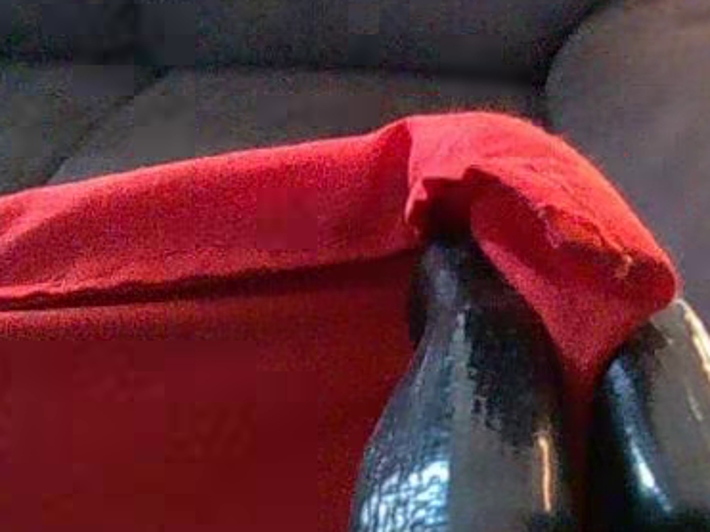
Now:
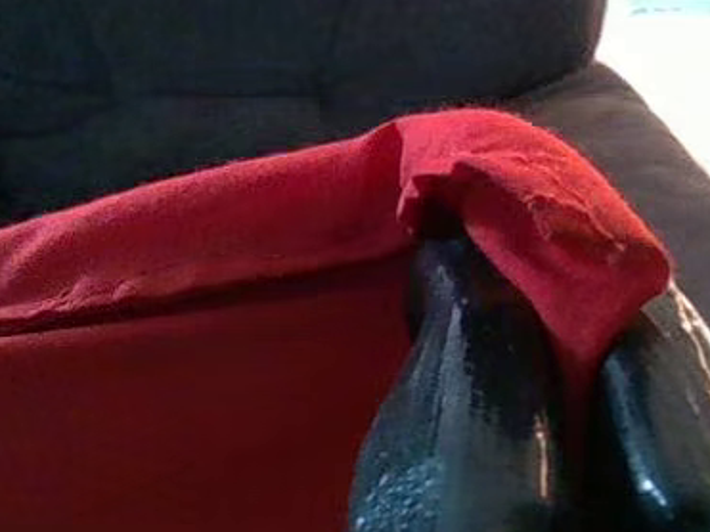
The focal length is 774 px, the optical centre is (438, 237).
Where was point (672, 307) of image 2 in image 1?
on the gripper
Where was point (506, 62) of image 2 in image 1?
out of view
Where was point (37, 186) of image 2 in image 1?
[171, 41]
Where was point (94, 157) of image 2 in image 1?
[228, 15]
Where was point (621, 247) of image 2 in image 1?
on the gripper
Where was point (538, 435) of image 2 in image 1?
on the gripper
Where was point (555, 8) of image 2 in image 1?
out of view
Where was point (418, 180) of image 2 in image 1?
on the gripper
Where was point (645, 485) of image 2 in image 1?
on the gripper
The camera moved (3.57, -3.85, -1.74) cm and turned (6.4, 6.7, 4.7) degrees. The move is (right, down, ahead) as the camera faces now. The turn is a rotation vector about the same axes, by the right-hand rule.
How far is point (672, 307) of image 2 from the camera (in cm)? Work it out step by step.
Match in image 1: it moves with the camera, so can't triangulate
Depth by eye ≈ 6.8 cm
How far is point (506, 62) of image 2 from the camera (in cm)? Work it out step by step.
Match in image 1: out of view, so can't triangulate
Depth by eye ≈ 84.6 cm
